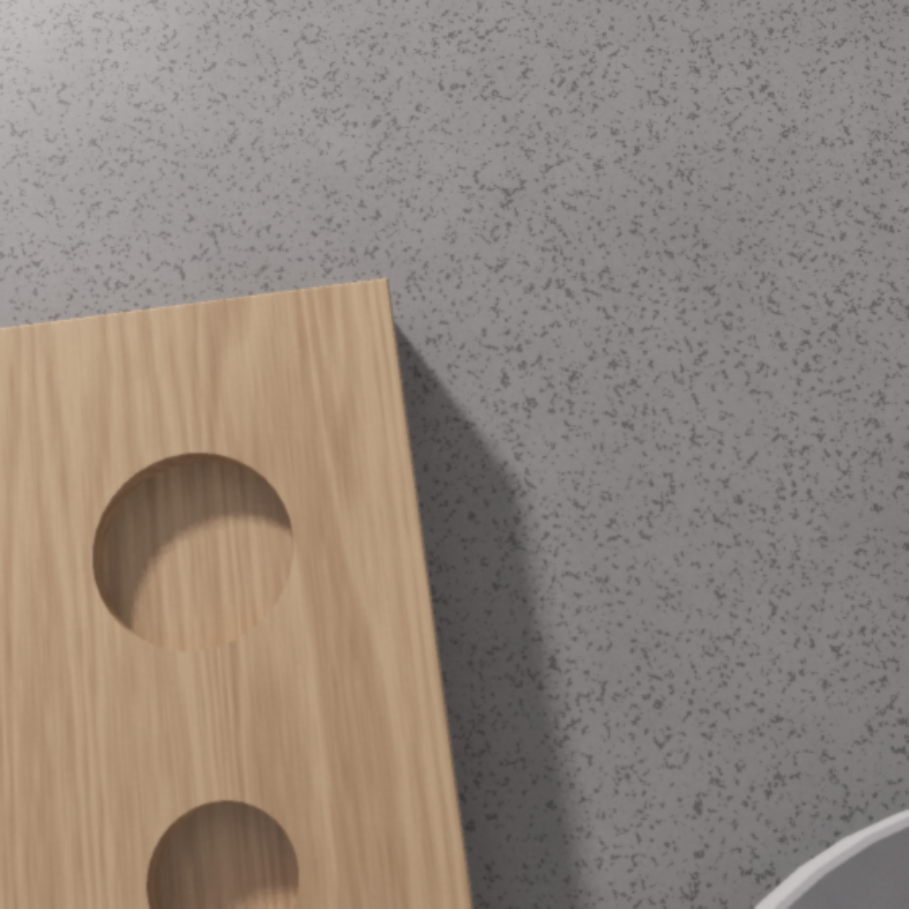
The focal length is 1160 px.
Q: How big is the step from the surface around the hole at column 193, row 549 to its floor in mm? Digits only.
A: 7
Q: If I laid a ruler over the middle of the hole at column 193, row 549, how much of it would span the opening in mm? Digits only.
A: 42
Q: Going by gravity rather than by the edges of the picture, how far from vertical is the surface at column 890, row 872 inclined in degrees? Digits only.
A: 43
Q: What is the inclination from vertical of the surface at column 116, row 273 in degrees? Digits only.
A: 90
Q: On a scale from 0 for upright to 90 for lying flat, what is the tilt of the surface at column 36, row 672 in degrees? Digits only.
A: 90
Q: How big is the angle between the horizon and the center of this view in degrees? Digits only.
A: 75
